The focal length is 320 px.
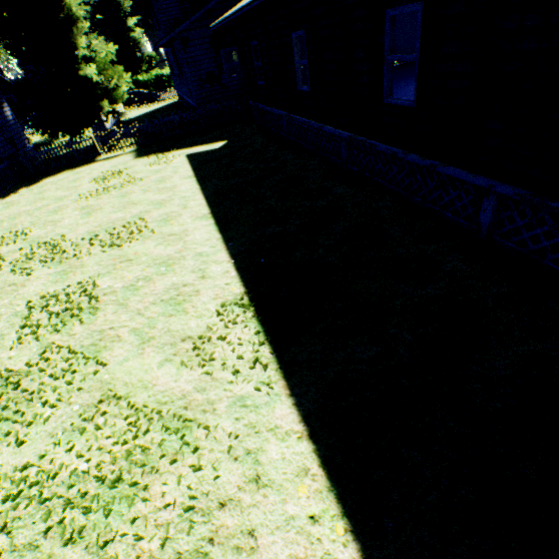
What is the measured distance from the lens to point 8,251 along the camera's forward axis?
920 centimetres

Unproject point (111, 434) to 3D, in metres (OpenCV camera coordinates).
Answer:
(-2.14, 1.96, 3.96)

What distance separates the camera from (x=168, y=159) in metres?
14.5

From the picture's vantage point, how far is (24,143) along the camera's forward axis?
1892 cm

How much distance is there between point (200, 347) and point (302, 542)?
2.80 metres

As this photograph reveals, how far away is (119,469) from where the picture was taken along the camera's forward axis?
3585mm

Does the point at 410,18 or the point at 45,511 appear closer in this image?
the point at 45,511

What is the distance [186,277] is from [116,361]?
215 centimetres

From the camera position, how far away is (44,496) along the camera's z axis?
11.4 ft

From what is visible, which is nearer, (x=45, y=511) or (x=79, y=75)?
(x=45, y=511)

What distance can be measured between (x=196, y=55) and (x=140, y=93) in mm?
25086

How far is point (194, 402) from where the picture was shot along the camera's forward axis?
13.6ft

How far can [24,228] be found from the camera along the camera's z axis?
10.6m

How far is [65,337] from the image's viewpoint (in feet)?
18.4

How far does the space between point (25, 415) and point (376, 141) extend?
869 centimetres

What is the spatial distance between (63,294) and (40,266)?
205 centimetres

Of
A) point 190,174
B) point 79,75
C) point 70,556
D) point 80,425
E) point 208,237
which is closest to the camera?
point 70,556

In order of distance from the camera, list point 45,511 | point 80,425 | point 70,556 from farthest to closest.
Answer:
point 80,425
point 45,511
point 70,556

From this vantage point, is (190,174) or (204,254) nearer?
(204,254)

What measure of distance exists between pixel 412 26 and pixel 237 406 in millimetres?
21993

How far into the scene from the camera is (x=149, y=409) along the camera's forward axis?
4165mm

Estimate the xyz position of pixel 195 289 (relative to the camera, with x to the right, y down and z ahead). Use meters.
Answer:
(-1.65, 0.19, 6.15)

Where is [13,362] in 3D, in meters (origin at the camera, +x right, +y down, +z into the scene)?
(-4.61, 1.43, 5.31)
